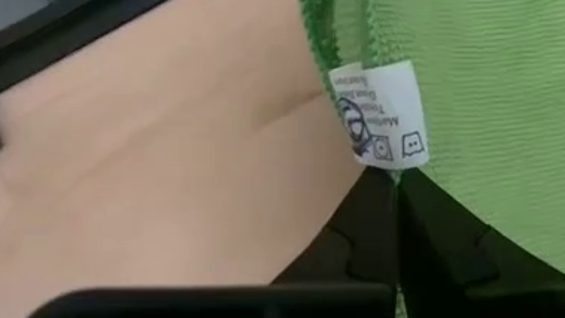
measured depth of the tag: 10.1 centimeters
estimated width of the tag: 1.7 centimeters
